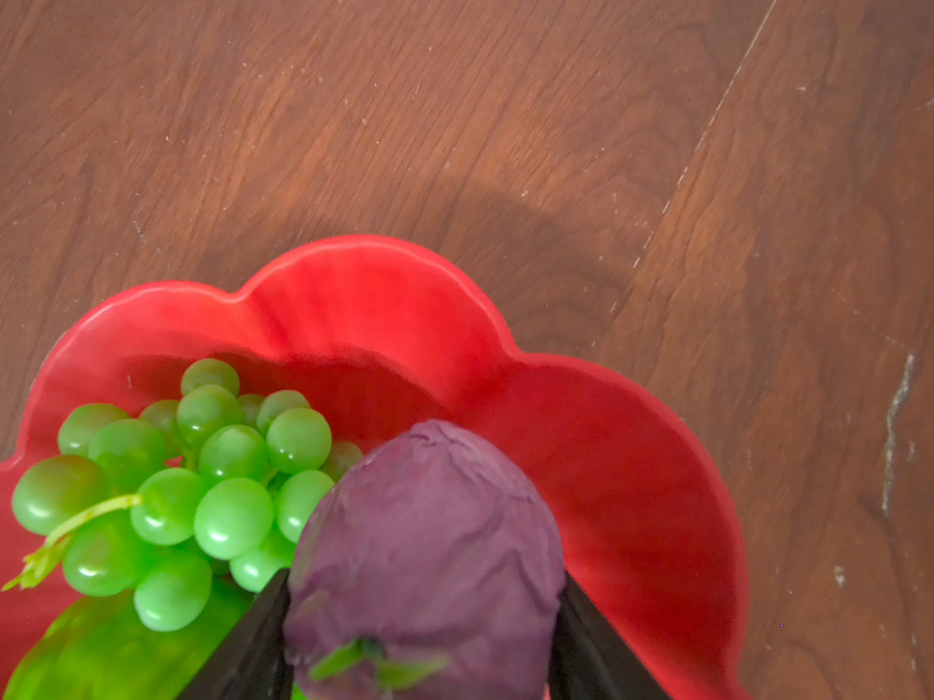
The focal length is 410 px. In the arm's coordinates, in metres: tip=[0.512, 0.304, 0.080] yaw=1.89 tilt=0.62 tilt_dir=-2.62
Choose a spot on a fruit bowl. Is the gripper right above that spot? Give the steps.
Fruit bowl: at (359, 323)
Spot straight below the gripper: (416, 589)
Gap right in the picture ≈ -0.024 m
Gap up in the picture ≈ 0.067 m
Picture right, in the arm's axes = (cos(yaw), sin(yaw)) = (cos(1.89), sin(1.89)) = (-0.314, 0.949)
Picture up, in the arm's axes = (-sin(yaw), cos(yaw)) = (-0.949, -0.314)
Move = gap right * picture right + gap up * picture up = -0.024 * (-0.314, 0.949) + 0.067 * (-0.949, -0.314) = (-0.056, -0.044) m
New position = tip + move = (0.512, 0.304) + (-0.056, -0.044) = (0.456, 0.260) m
Length of the move = sqrt((-0.056)^2 + (-0.044)^2) = 0.071 m
Lined up (within 0.02 m)? 0.071 >= 0.02, so no
